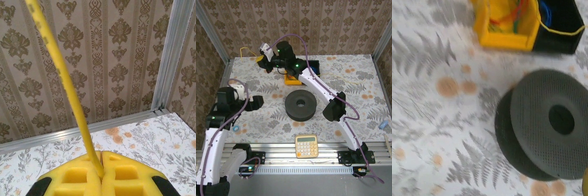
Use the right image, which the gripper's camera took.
The black spool at (554,123): how far in front of the fingers, along the direction the hand points? Report lengths in mm.
about 254 mm
Does reaching the black spool at (554,123) mean moving the hand left or right?
right
